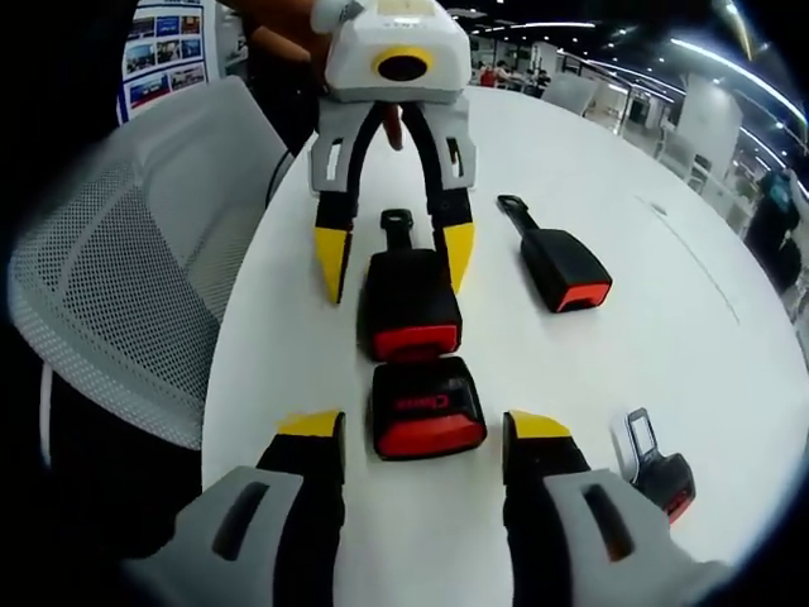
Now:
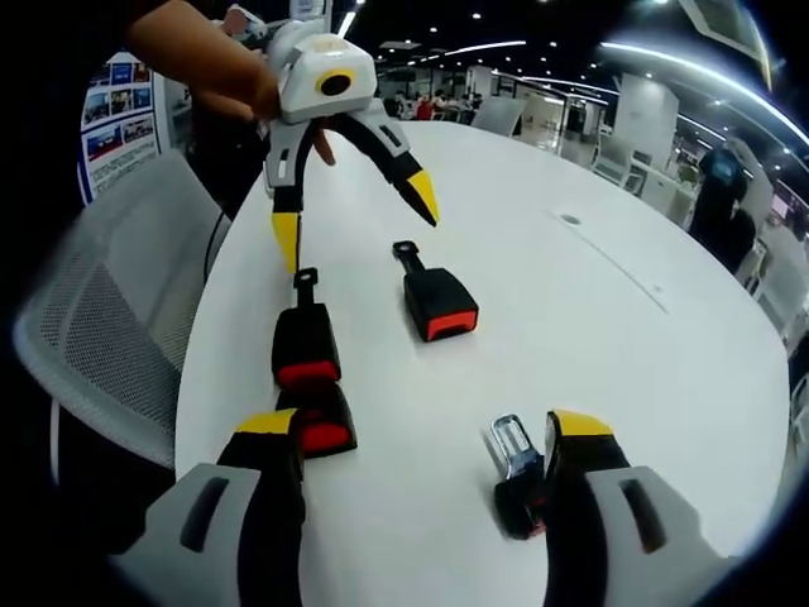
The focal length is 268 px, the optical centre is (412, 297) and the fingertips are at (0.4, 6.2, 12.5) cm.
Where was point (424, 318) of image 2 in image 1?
[559, 285]
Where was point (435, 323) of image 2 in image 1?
[570, 292]
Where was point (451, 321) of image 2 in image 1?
[585, 293]
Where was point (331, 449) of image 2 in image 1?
[457, 448]
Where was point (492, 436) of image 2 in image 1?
[623, 432]
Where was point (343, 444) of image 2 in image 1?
[471, 440]
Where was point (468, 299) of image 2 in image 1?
[601, 269]
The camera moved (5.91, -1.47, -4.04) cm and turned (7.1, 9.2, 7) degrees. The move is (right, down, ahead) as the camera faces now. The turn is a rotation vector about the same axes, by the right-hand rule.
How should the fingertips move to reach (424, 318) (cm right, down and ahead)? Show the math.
Same point in image 1: (559, 285)
Lens distortion: too large to triangulate
Depth by eye: about 20.8 cm
Right of the camera = (x - centre x) * depth / focal length = (424 - 412) * 20.8 / 268 = 0.9 cm
Down from the camera = (y - centre y) * depth / focal length = (318 - 297) * 20.8 / 268 = 1.6 cm
Offset = (right, down, depth) - fingertips = (0.9, 1.6, 20.8) - (0.4, 6.2, 12.5) = (0.5, -4.6, 8.3) cm
Is that point where the fingertips would close? no
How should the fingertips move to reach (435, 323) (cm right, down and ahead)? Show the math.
Same point in image 1: (570, 292)
Lens distortion: too large to triangulate
Depth by eye: about 20.7 cm
Right of the camera = (x - centre x) * depth / focal length = (435 - 412) * 20.7 / 268 = 1.8 cm
Down from the camera = (y - centre y) * depth / focal length = (323 - 297) * 20.7 / 268 = 2.0 cm
Offset = (right, down, depth) - fingertips = (1.8, 2.0, 20.7) - (0.4, 6.2, 12.5) = (1.4, -4.2, 8.2) cm
Is that point where the fingertips would close? no
